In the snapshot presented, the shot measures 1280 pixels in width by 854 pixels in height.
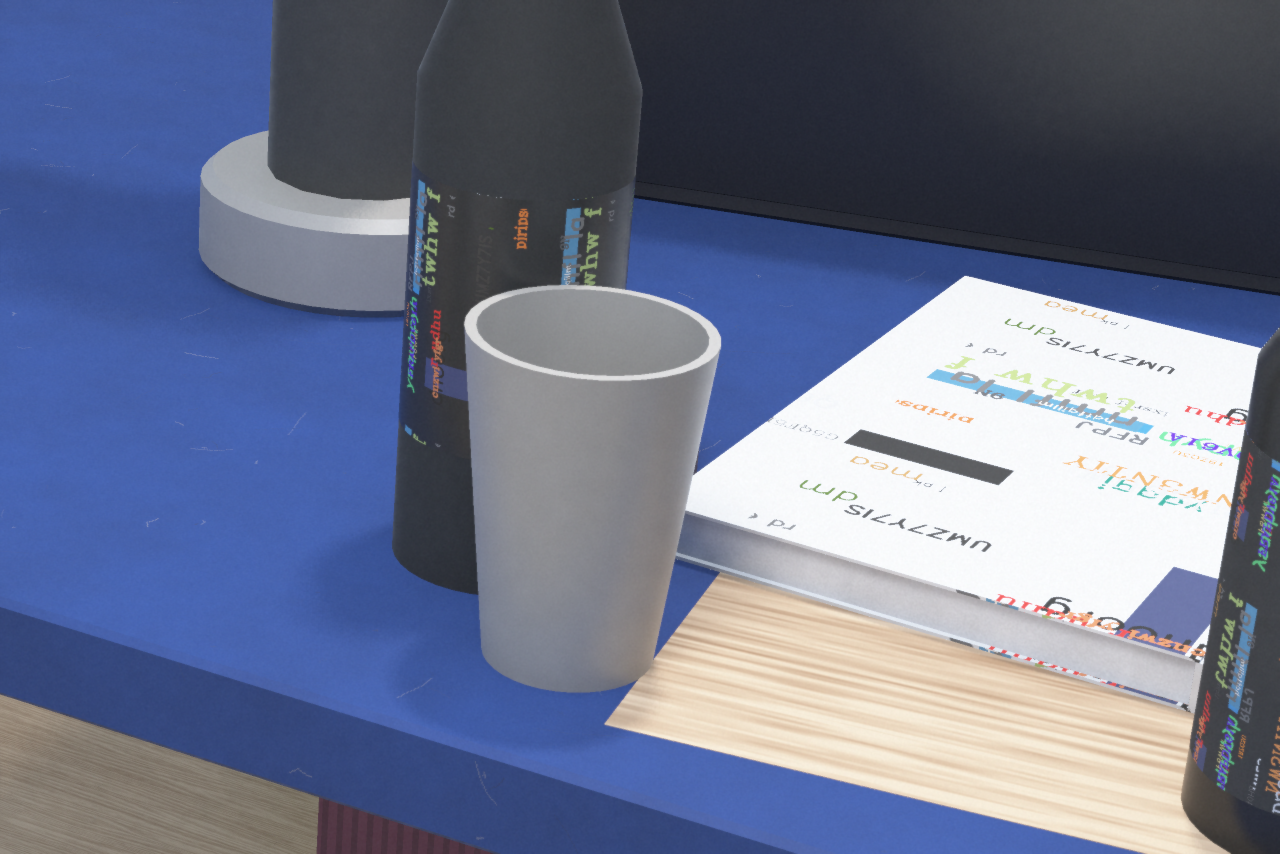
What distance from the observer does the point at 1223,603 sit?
2.332 ft

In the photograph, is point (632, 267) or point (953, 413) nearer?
point (953, 413)

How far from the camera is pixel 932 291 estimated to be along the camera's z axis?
1.067 metres

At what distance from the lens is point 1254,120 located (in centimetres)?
105.2

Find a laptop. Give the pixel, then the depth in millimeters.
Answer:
(978, 124), 1080 millimeters

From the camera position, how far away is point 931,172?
109.6 cm

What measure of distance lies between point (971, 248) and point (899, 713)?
0.374 metres

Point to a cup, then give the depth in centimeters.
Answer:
(581,474), 73.4 centimeters

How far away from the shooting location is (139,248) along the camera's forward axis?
1.041 m

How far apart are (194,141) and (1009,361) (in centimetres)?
36.1

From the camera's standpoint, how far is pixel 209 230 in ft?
3.321

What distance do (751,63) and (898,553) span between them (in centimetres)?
31.6

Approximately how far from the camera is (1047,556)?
2.719 feet

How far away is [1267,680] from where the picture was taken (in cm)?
69.8

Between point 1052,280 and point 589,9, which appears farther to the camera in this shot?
point 1052,280

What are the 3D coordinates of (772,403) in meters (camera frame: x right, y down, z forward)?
(0.043, -0.008, 0.957)

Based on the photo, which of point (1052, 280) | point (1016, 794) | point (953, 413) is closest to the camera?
point (1016, 794)

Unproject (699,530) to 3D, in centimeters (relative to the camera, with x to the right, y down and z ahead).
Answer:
(1.7, 2.9, 84.0)

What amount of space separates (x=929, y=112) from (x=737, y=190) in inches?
3.27
